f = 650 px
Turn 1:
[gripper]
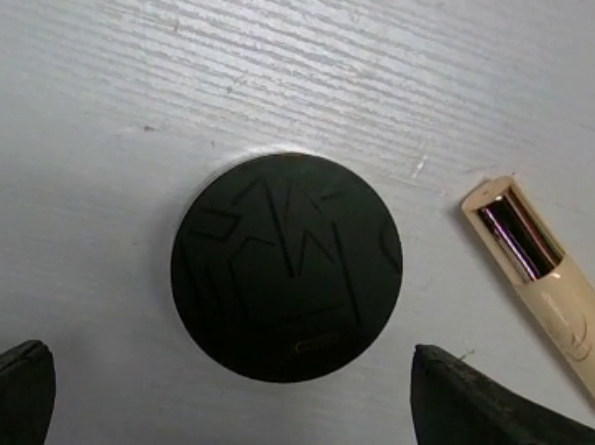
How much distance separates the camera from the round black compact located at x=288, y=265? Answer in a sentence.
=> Looking through the camera, the round black compact located at x=288, y=265 is about 6.7 in away.
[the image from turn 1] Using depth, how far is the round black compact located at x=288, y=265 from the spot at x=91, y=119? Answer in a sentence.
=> Measured in 3D, the distance from the round black compact located at x=288, y=265 to the spot at x=91, y=119 is 2.8 in.
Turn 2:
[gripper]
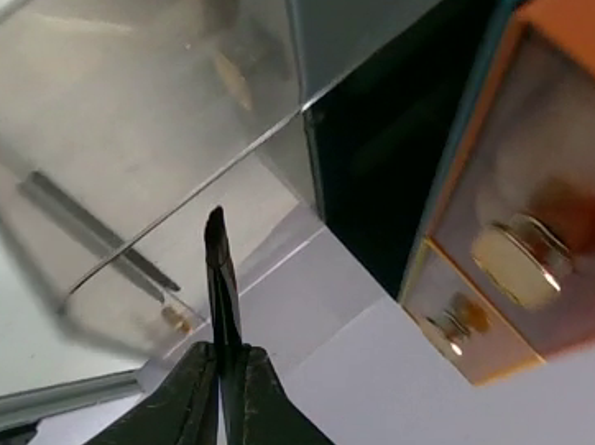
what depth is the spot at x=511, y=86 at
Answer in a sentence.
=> The z-distance from the camera to the spot at x=511, y=86 is 6.1 in.
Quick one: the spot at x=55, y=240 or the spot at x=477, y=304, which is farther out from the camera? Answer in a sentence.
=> Of the spot at x=477, y=304 and the spot at x=55, y=240, the camera is farther from the spot at x=55, y=240.
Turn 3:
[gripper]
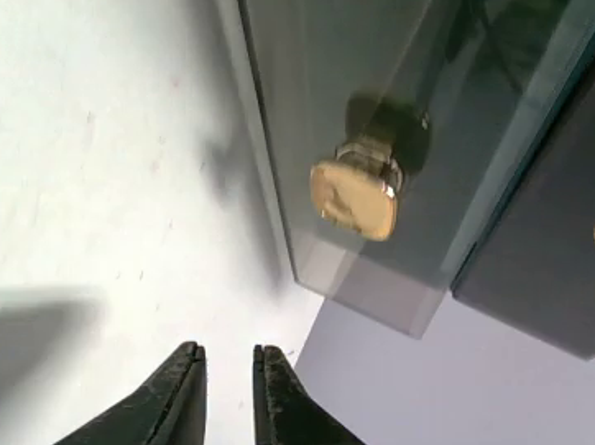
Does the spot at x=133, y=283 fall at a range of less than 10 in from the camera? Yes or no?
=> Yes.
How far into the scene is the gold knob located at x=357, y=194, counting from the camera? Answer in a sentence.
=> The camera sees the gold knob located at x=357, y=194 at a depth of 7.4 in.
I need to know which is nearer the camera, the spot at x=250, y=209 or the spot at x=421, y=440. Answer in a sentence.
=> Out of the spot at x=250, y=209 and the spot at x=421, y=440, closest to the camera is the spot at x=250, y=209.
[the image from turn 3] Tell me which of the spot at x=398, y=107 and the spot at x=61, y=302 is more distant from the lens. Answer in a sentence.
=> Between the spot at x=61, y=302 and the spot at x=398, y=107, the one that lies farther from the camera is the spot at x=398, y=107.
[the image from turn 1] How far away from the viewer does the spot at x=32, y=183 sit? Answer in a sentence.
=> The z-distance from the camera to the spot at x=32, y=183 is 7.2 in.
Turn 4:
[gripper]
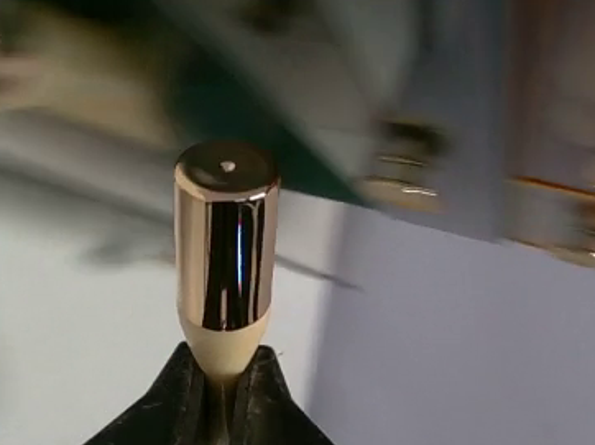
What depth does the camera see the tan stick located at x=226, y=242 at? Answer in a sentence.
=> The tan stick located at x=226, y=242 is at a depth of 4.2 in.
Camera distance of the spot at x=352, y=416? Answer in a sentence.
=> Along the camera's viewing axis, the spot at x=352, y=416 is 28.4 in out.
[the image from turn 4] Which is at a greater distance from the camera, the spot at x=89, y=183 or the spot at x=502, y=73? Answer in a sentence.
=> Comparing how far the spot at x=89, y=183 and the spot at x=502, y=73 are from the camera, the farther is the spot at x=89, y=183.
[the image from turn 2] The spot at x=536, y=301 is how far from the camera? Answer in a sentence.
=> The range from the camera to the spot at x=536, y=301 is 7.7 in.
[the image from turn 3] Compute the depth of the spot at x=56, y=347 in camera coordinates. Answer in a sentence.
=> Judging by eye, the spot at x=56, y=347 is 6.1 in from the camera.
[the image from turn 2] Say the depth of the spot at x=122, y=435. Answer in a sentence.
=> From where the picture was taken, the spot at x=122, y=435 is about 3.4 in away.
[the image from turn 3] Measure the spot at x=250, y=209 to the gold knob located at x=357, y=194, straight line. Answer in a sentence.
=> The direct distance between the spot at x=250, y=209 and the gold knob located at x=357, y=194 works out to 3.1 in.
